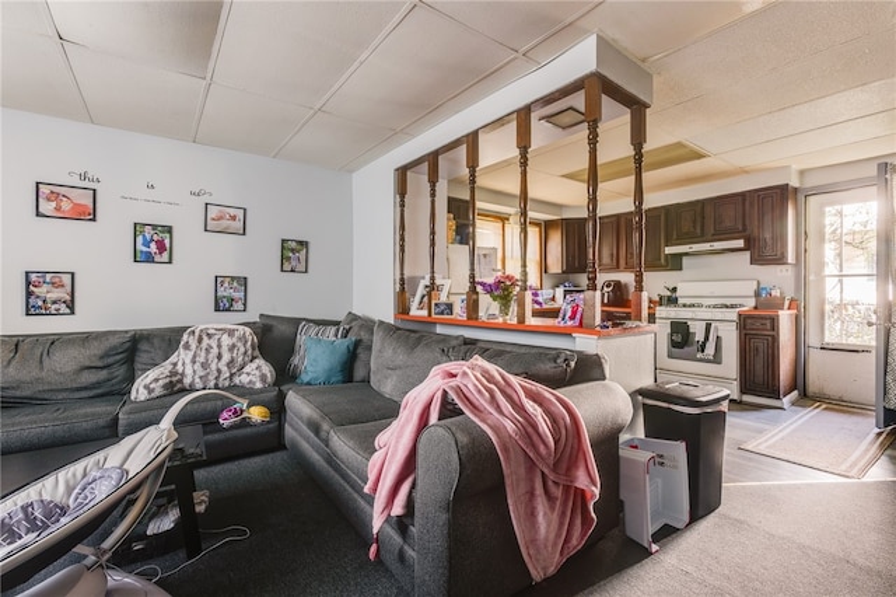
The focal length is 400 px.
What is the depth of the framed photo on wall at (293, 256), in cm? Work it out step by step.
Endpoints: (294, 239), (294, 273)
Real span ≈ 35.4 cm
Span in the image = 273 − 239 = 34 px
Depth = focal length × real span / span in the image = 400 × 35.4 / 34 = 416.5 cm
